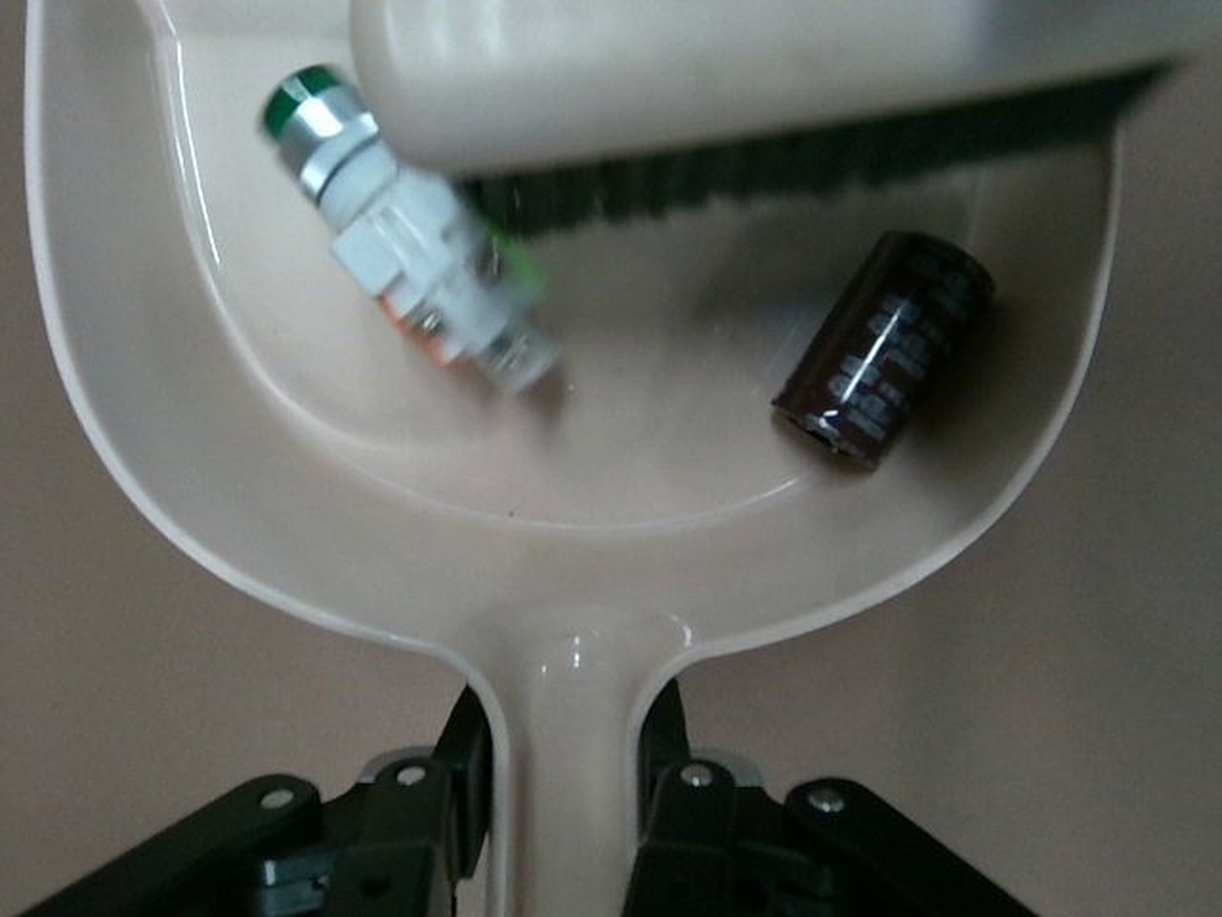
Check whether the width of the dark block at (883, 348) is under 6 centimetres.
yes
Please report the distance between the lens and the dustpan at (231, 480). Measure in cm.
16.3
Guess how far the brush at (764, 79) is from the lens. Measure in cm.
12.8
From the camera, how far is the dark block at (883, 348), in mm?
176
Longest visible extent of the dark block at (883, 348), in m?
0.055
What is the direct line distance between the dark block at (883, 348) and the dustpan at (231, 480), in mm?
153
